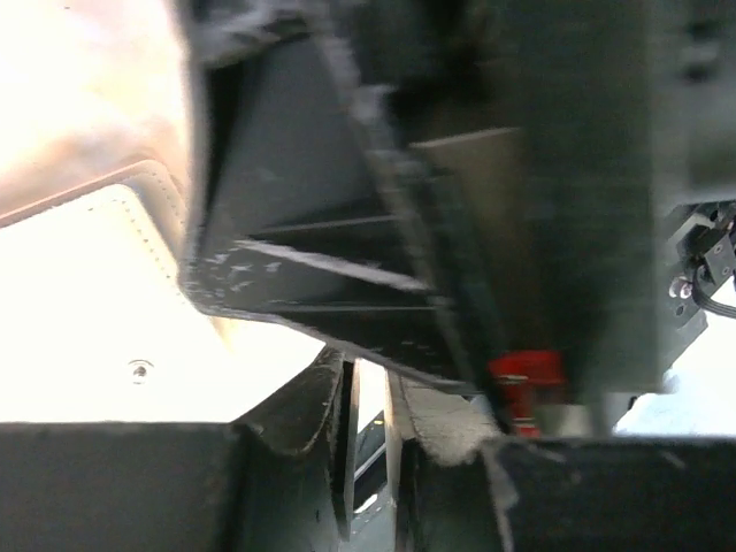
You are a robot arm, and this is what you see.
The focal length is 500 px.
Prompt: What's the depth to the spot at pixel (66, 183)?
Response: approx. 143 mm

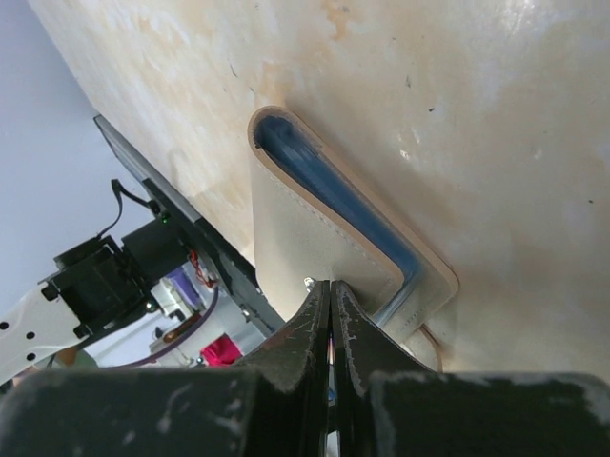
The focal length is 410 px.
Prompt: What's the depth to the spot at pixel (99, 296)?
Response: approx. 433 mm

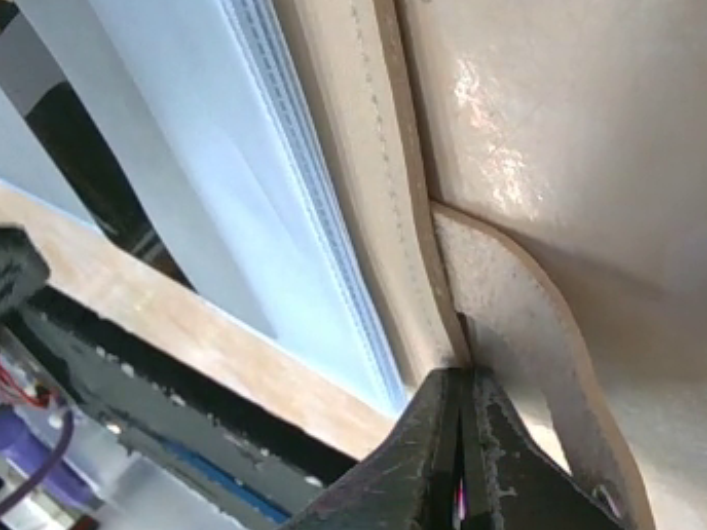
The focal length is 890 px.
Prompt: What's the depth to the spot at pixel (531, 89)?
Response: approx. 89 mm

